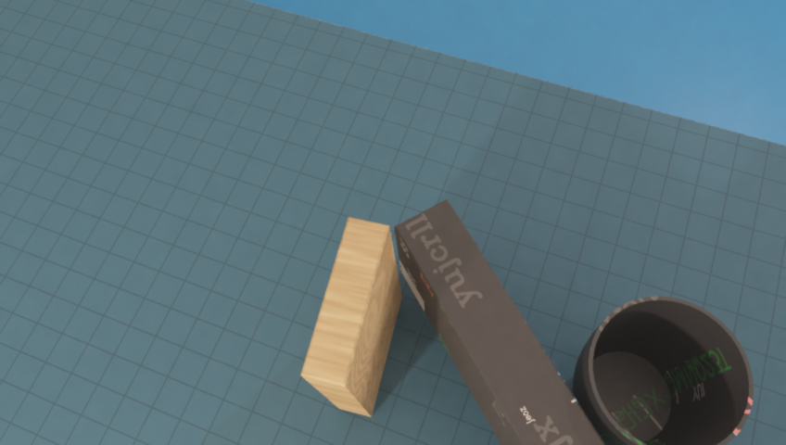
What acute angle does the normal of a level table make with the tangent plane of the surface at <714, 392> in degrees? 5 deg
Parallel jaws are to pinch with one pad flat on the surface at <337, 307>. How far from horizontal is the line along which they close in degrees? 90 deg
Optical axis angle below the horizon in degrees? 67 deg
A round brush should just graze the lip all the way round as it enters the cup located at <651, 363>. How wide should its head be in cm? 6 cm
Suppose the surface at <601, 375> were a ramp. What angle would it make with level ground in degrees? 0 deg
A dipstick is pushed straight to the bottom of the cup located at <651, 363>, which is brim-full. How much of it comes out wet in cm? 6 cm
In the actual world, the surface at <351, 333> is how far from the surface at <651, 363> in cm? 16 cm
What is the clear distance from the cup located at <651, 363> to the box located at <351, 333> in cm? 8 cm
